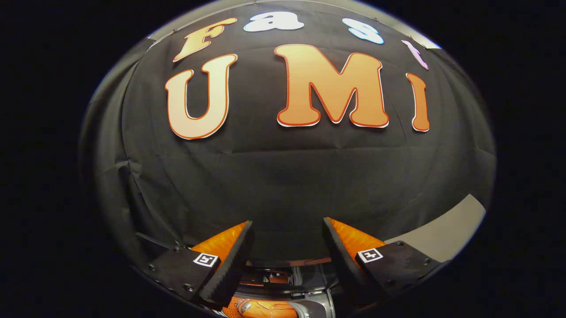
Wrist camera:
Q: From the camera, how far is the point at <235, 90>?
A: 13.8 inches.
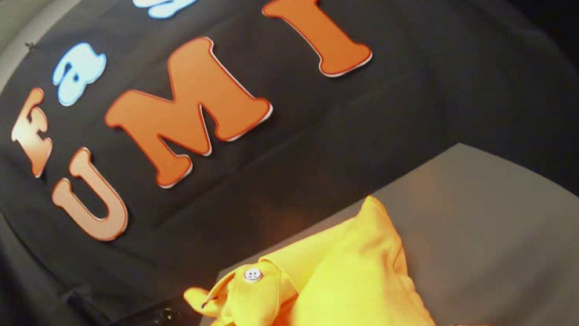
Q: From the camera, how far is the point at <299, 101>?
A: 23.2 inches.
